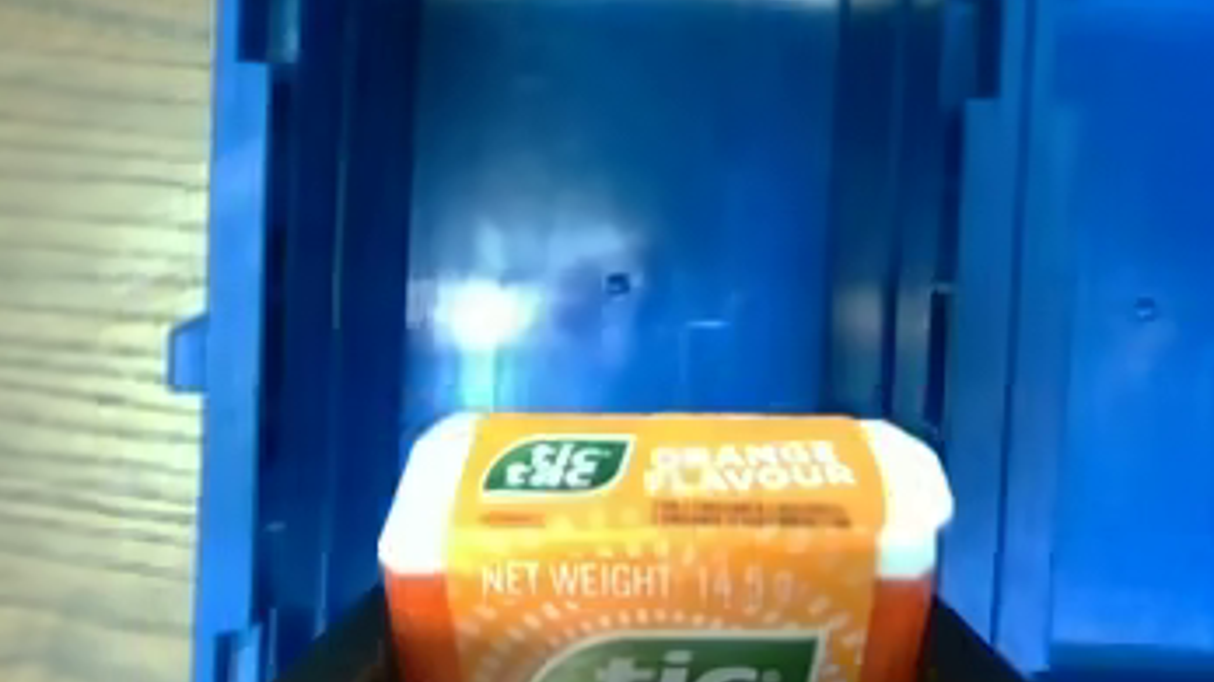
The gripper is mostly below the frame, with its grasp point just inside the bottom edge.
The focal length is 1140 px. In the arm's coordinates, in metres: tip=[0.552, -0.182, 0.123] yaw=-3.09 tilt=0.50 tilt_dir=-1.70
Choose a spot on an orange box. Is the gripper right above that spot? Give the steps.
Orange box: at (666, 519)
Where the gripper would land: (636, 653)
Offset right in the picture ≈ 0.001 m
Offset up in the picture ≈ 0.016 m
Picture right, in the arm's axes = (cos(yaw), sin(yaw)) = (cos(-3.09), sin(-3.09)) = (-0.999, -0.052)
Picture up, in the arm's axes = (-sin(yaw), cos(yaw)) = (0.052, -0.999)
Move = offset right × picture right + offset up × picture up = 0.001 × (-0.999, -0.052) + 0.016 × (0.052, -0.999) = (0.000, -0.016) m
Target = tip + move = (0.552, -0.182) + (0.000, -0.016) = (0.552, -0.198) m
Length of the move = √(0.000² + (-0.016)²) = 0.016 m
Lined up (within 0.02 m)? 0.016 < 0.02, so yes
